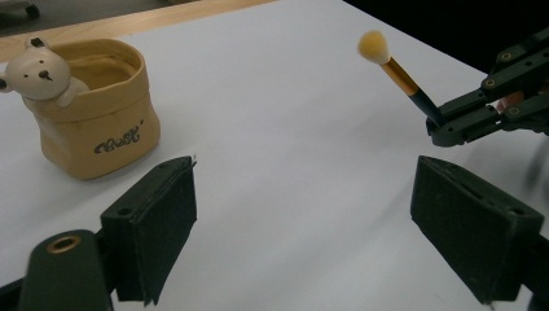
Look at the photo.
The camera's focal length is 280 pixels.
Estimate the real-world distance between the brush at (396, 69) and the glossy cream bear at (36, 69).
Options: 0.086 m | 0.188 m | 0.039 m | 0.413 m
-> 0.188 m
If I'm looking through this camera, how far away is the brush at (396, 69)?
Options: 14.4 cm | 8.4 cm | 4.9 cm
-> 14.4 cm
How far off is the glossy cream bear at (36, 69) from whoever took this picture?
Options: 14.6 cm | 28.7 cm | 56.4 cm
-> 14.6 cm
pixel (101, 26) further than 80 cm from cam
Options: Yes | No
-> No
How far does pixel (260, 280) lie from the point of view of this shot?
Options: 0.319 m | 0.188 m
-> 0.188 m
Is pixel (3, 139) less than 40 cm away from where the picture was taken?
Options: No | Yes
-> Yes
